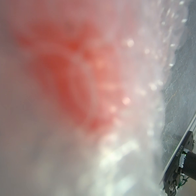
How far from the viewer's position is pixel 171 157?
0.941 feet

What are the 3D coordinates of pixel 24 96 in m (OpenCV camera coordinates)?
(-0.063, -0.001, 0.094)

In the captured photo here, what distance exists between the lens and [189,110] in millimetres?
344

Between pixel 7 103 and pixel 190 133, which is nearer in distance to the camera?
pixel 7 103

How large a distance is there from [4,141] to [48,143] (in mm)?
34

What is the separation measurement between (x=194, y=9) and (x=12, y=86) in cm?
48.2

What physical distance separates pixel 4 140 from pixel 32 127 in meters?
0.020

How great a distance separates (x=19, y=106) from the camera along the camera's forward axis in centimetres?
9.3

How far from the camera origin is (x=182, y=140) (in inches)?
13.00

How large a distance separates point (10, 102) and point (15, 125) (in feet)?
0.061

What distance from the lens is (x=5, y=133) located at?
8.9 centimetres

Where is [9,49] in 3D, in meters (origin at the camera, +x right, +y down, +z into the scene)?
(-0.069, -0.036, 0.087)

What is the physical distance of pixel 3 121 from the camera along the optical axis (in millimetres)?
88

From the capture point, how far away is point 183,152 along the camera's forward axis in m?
0.306

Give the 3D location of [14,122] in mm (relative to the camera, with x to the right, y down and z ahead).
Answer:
(-69, 19, 92)

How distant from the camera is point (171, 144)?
284mm

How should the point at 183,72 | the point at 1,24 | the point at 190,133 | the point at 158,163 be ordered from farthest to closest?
1. the point at 190,133
2. the point at 183,72
3. the point at 158,163
4. the point at 1,24

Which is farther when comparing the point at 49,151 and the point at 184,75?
the point at 184,75

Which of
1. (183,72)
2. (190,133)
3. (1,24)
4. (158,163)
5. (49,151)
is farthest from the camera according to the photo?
(190,133)

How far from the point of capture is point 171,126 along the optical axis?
27.6 cm

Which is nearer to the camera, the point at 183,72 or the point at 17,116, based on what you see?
the point at 17,116

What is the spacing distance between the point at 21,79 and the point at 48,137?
0.180 feet

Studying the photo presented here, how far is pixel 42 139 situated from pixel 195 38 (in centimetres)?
47.4
